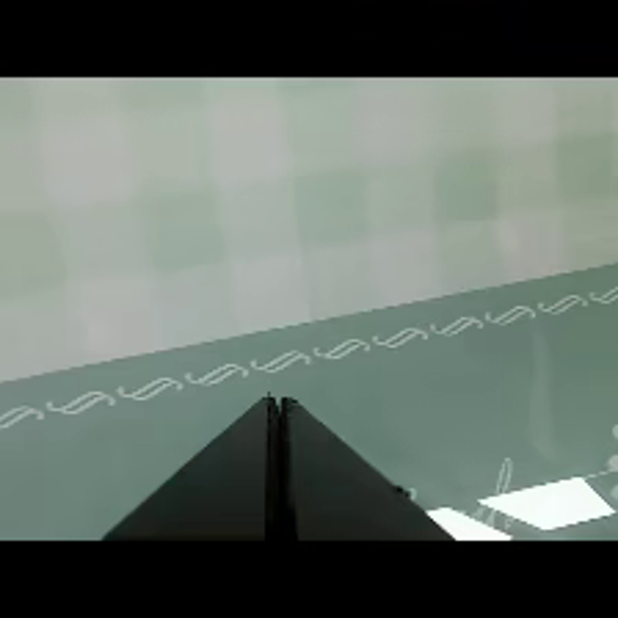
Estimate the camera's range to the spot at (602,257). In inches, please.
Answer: 15.7 in
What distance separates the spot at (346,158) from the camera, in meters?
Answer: 0.348 m
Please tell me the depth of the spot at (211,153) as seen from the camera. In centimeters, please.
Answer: 32.9 cm
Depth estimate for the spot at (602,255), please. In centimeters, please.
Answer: 39.7 cm
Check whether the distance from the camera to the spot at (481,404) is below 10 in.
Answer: no
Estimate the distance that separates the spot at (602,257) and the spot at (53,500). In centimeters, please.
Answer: 33.8 cm
